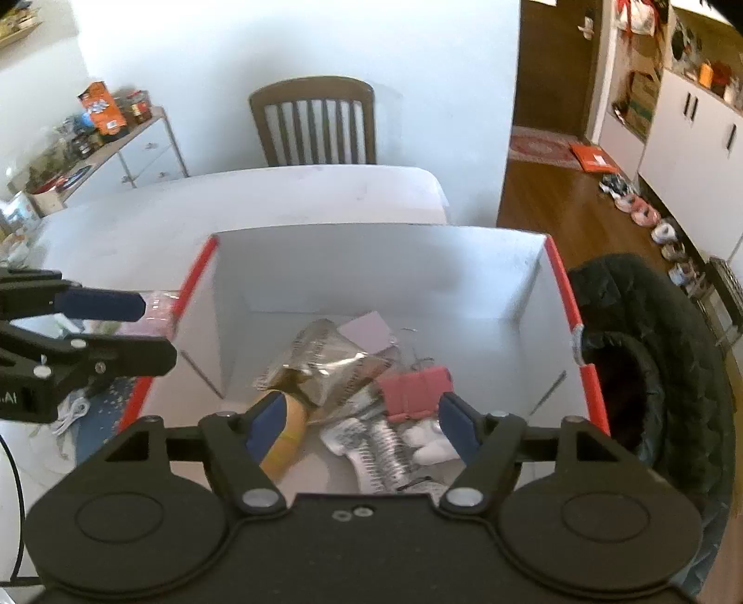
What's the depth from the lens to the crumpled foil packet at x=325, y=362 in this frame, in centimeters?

It's 25.6 cm away.

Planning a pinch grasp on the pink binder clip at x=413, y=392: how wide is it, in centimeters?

Around 3.6 cm across.

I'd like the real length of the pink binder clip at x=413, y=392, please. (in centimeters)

Roughly 5.2 cm at its longest.

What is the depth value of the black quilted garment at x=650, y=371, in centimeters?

26.7 cm, roughly.

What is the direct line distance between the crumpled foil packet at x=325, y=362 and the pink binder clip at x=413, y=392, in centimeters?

It's about 6.9 cm.

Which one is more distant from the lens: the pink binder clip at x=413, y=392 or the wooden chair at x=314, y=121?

The wooden chair is farther.

